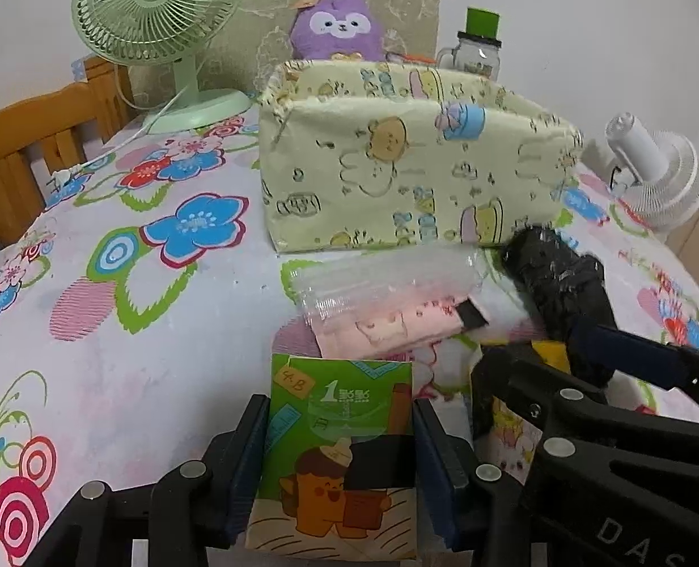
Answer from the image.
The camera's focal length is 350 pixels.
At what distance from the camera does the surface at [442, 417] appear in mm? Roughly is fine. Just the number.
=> 144
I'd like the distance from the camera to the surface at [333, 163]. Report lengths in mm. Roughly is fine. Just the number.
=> 169
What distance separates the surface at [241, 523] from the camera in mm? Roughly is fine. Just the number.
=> 65
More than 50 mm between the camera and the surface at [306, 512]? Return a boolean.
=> True
